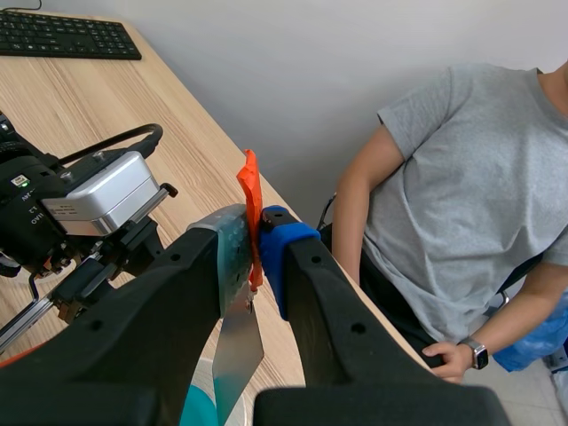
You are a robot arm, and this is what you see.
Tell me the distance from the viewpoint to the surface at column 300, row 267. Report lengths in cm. 8.8
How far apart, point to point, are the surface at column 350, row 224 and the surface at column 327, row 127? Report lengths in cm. 33.9
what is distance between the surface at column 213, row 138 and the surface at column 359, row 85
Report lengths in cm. 44.9
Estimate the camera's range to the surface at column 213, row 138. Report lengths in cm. 64.7
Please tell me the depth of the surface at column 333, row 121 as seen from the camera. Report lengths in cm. 96.8
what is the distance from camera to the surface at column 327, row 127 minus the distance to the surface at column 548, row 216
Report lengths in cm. 27.7
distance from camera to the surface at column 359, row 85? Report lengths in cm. 89.4
